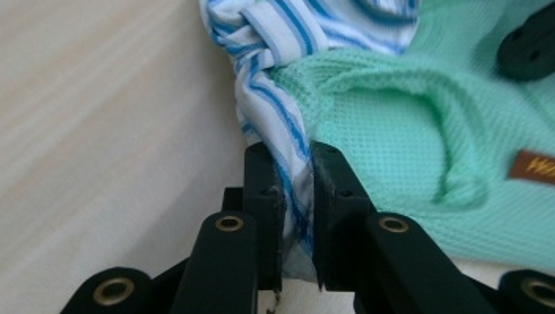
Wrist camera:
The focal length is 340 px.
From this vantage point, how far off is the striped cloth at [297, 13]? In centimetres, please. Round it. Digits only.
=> 12
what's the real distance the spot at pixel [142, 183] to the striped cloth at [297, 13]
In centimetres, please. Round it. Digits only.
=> 8
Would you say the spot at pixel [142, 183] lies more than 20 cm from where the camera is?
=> No
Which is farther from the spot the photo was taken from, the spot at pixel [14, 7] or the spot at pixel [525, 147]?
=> spot at pixel [14, 7]
